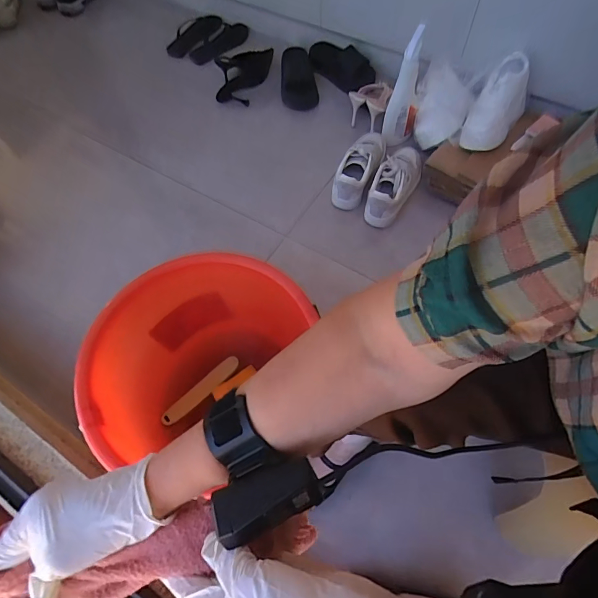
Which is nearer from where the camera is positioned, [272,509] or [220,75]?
[272,509]

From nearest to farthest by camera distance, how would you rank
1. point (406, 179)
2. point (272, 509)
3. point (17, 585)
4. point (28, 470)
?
point (272, 509) → point (17, 585) → point (28, 470) → point (406, 179)

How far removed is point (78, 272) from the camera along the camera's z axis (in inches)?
38.92

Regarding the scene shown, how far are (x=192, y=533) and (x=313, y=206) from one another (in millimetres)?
838

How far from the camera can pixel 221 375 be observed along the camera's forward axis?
2.452 ft

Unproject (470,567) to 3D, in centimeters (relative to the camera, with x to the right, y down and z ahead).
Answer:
(28.9, 45.3, 68.2)

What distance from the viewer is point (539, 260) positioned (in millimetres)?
189

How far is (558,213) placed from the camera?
0.18 m

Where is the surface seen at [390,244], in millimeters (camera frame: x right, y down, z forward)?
(218, -130, 961)

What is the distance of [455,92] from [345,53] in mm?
373

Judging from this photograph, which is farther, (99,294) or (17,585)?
(99,294)

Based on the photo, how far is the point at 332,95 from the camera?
3.764 ft

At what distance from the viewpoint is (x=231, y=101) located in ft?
3.86

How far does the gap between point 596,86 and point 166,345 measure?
1316 mm

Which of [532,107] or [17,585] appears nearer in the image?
[17,585]

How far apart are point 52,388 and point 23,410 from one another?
0.13 m

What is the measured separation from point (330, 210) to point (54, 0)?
1305 millimetres

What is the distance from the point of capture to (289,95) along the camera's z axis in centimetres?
113.5

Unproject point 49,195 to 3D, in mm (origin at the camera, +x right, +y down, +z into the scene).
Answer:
(-694, -288, 1125)

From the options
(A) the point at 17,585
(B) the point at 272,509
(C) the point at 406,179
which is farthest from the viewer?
(C) the point at 406,179

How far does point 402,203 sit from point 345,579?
2.666 feet

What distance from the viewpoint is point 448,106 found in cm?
99.5

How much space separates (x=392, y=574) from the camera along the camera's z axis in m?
0.68
